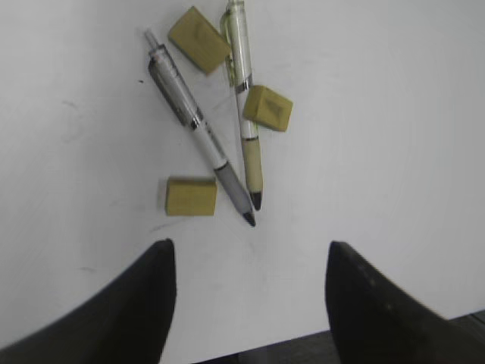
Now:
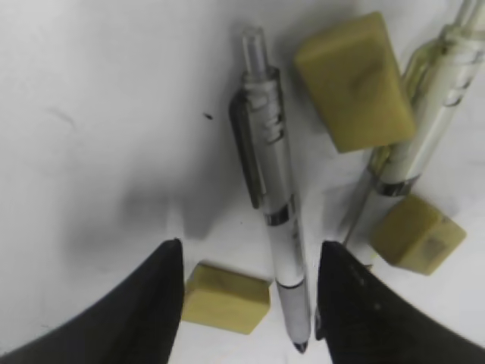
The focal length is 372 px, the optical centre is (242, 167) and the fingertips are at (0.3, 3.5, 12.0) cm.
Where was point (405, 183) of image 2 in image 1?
[246, 80]
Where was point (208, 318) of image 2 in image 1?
[184, 208]
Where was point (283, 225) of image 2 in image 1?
[200, 127]
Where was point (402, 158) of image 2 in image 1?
[237, 68]
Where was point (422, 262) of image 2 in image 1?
[274, 118]
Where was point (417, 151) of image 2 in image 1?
[240, 61]
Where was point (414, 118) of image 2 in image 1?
[229, 45]
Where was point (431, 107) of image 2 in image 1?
[235, 39]
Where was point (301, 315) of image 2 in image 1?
[236, 187]
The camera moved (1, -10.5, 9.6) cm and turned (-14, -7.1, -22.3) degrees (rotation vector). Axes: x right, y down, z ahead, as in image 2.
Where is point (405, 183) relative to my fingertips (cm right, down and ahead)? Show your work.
Match in image 1: (246, 80)
Lens distortion: small
With the camera's turn undone = (246, 80) rotated by (14, 7.1, 22.3) degrees = (349, -5)
Disparity in y = -5 - 183 = -188 px
Pixels from centre = -5 - 167 = -172 px
Depth = (focal length * move down - pixels from centre * move ahead) / disparity = (372 * (-10.5) - (-172) * 9.6) / (-188) = (-3906 - (-1651.2)) / (-188) = -2254.8 / (-188) = 12.0 cm
Right of the camera = (x - centre x) * depth / focal length = (405 - 242) * 12.0 / 372 = 5.3 cm
Down from the camera = (y - centre y) * depth / focal length = (183 - 167) * 12.0 / 372 = 0.5 cm
From the fingertips = (right, down, depth) - fingertips = (5.3, 0.5, 12.0) - (0.3, 3.5, 12.0) = (5.0, -3.0, 0.0) cm
Between the fingers? no
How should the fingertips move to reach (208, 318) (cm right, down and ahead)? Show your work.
Match in image 1: (184, 208)
Lens distortion: small
With the camera's turn undone = (184, 208) rotated by (14, 7.1, 22.3) degrees = (236, 103)
Disparity in y = 103 - 318 = -215 px
Pixels from centre = 103 - 167 = -64 px
Depth = (focal length * move down - pixels from centre * move ahead) / disparity = (372 * (-10.5) - (-64) * 9.6) / (-215) = (-3906 - (-614.4)) / (-215) = -3291.6 / (-215) = 15.3 cm
Right of the camera = (x - centre x) * depth / focal length = (208 - 242) * 15.3 / 372 = -1.4 cm
Down from the camera = (y - centre y) * depth / focal length = (318 - 167) * 15.3 / 372 = 6.2 cm
From the fingertips = (right, down, depth) - fingertips = (-1.4, 6.2, 15.3) - (0.3, 3.5, 12.0) = (-1.7, 2.7, 3.3) cm
Between the fingers? no
